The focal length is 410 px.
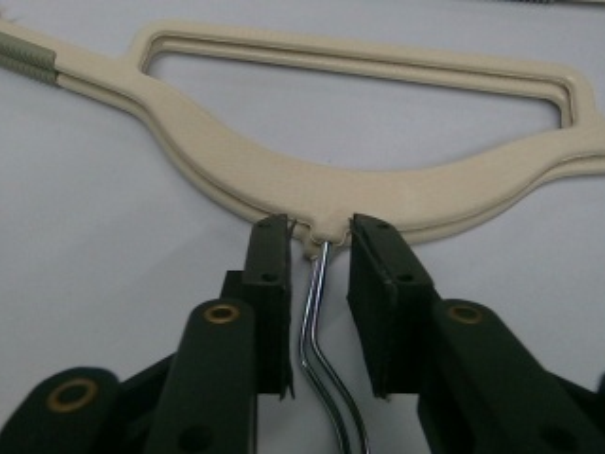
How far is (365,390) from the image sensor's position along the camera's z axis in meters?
0.105

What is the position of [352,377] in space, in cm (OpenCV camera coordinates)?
(1.3, 3.9, 10.6)

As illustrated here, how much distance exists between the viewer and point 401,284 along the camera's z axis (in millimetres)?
73

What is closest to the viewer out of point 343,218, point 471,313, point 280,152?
point 471,313

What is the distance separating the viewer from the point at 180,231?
0.121 meters

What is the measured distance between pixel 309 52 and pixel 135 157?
72mm

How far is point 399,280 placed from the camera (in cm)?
7.4

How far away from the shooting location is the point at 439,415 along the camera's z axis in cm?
6.9

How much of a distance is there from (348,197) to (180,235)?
0.051m

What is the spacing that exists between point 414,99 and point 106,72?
10.6 centimetres

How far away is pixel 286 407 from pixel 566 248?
9.1 cm

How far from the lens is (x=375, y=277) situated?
0.260ft

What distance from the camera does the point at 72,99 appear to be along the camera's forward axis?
140mm

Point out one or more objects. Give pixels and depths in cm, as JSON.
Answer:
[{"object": "metal hook", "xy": [312, 313], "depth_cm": 11.1}]

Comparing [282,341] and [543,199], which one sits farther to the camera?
[543,199]

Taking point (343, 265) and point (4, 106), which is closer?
point (343, 265)

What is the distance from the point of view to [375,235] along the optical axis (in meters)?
0.088

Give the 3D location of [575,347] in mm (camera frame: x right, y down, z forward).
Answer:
(71, 31, 111)
